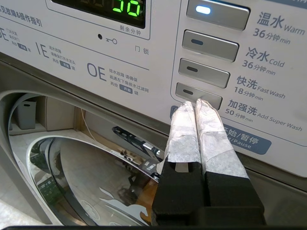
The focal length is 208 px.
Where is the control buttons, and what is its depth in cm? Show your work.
Location: (199, 96)
Edge pixels: (176, 89), (220, 104)
Span in pixels = √((220 - 176)² + (104 - 89)²) = 46 px
Physical span ≈ 2.9 cm
Depth = focal length × physical span / span in pixels = 208 × 2.9 / 46 = 13.1 cm
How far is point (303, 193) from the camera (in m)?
0.145
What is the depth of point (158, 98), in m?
0.142
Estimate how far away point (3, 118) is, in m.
0.346
